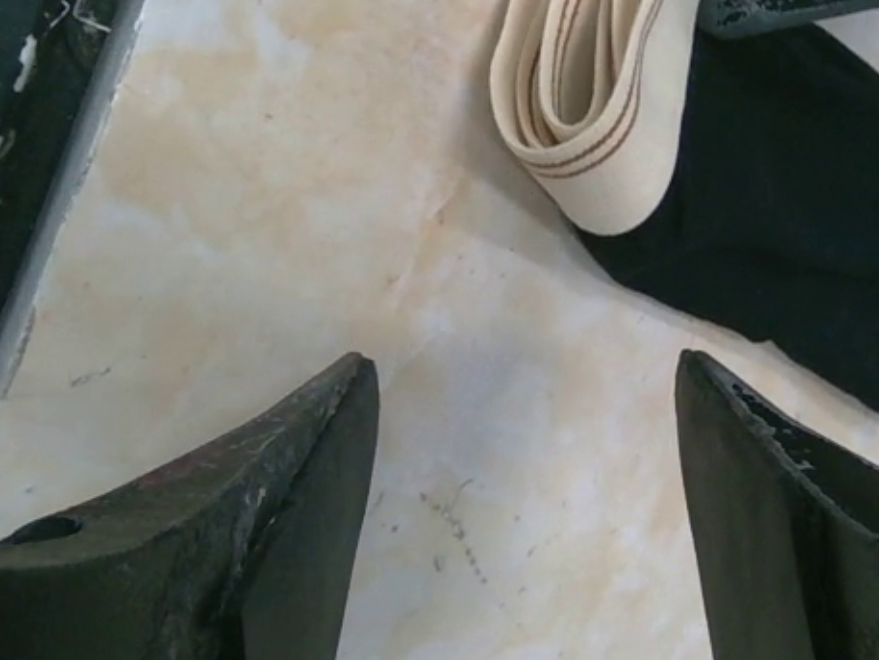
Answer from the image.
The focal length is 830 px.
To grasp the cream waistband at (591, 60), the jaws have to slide right.
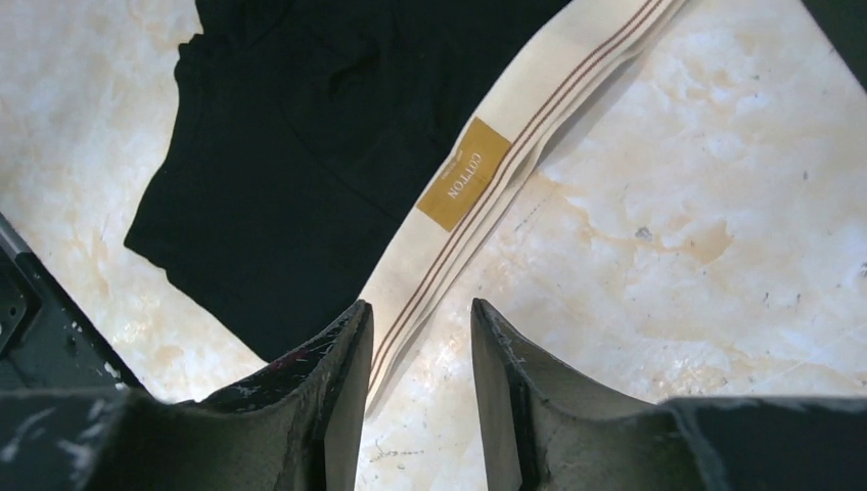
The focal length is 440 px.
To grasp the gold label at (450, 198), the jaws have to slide right.
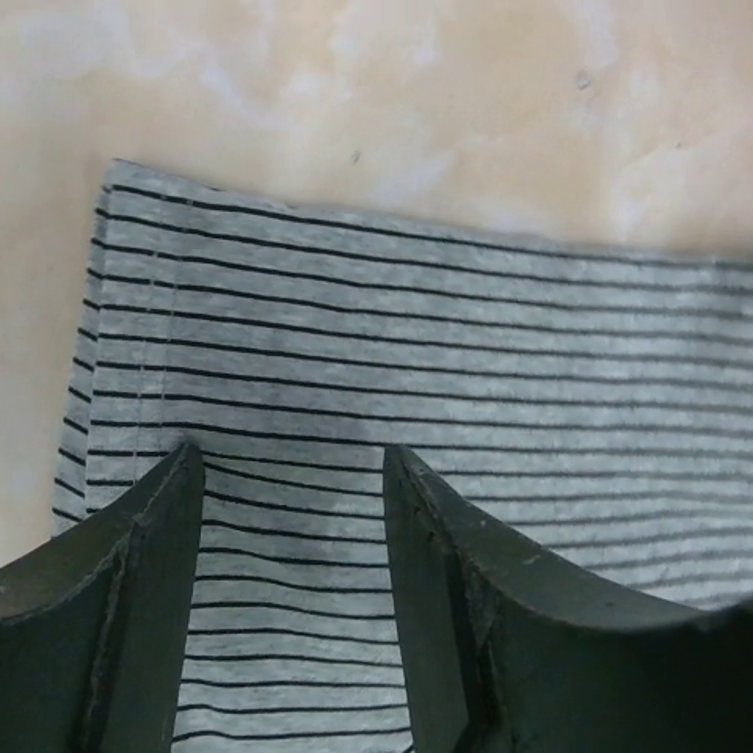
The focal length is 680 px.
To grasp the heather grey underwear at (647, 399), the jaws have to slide right.
